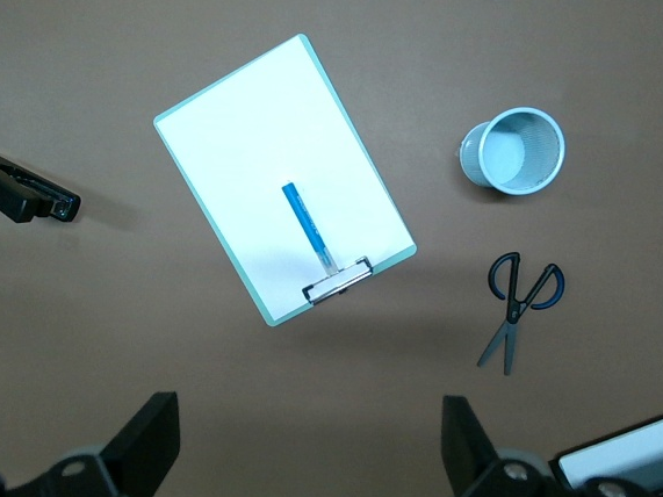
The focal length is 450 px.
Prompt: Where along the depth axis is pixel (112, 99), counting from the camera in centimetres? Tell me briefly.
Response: 57.7 centimetres, roughly.

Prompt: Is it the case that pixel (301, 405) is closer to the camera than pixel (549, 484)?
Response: no

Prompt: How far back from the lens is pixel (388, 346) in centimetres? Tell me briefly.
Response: Estimated at 59.7 centimetres.

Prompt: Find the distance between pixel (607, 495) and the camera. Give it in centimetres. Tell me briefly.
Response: Roughly 9.4 centimetres from the viewpoint.

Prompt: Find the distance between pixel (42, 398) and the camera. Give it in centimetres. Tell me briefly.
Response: Somewhere near 63.9 centimetres.

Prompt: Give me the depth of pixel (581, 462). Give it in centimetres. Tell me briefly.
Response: 58.1 centimetres from the camera.

